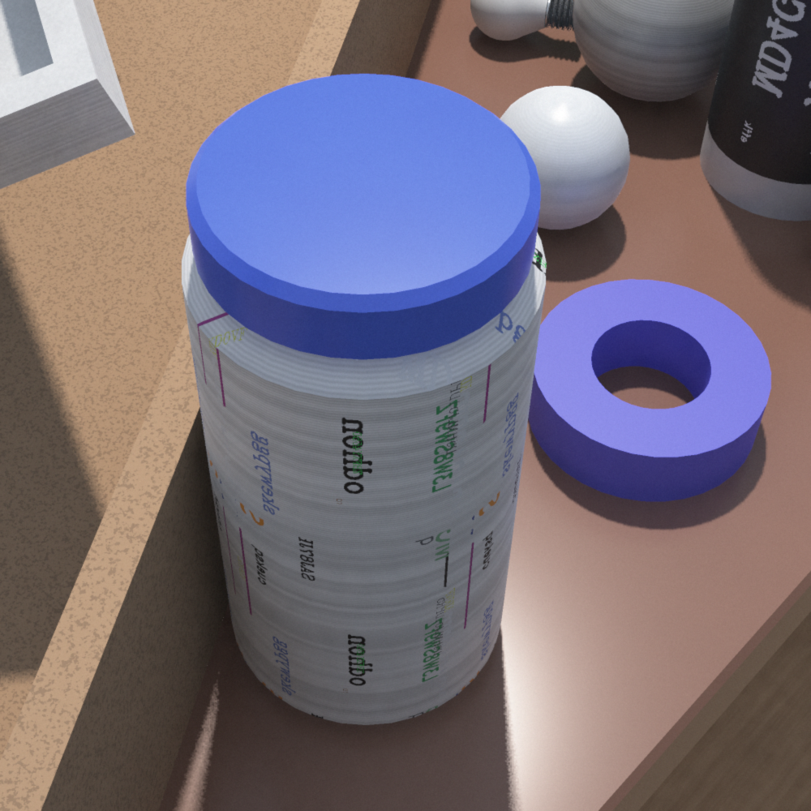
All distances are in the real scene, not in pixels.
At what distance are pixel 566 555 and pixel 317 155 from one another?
153mm

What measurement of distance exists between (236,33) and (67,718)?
311mm

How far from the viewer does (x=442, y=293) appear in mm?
221

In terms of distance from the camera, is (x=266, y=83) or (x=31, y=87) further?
(x=266, y=83)

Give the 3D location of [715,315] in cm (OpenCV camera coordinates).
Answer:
(8.6, -2.5, 38.6)

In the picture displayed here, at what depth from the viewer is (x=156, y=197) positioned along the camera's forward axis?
1.434ft

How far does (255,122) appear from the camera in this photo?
9.67 inches

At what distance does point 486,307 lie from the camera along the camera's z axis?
0.230 meters

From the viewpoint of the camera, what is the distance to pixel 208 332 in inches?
9.44

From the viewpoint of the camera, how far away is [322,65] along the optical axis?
364 mm

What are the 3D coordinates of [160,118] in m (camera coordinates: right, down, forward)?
(-0.081, -0.095, 0.462)

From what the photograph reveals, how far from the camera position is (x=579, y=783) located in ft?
1.040

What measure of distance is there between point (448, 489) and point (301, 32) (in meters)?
0.283

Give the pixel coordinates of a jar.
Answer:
(364,383)

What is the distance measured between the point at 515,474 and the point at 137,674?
85 mm

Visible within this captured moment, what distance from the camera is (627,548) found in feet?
1.176

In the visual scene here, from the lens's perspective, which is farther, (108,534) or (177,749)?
(177,749)

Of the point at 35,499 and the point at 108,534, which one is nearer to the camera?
the point at 108,534
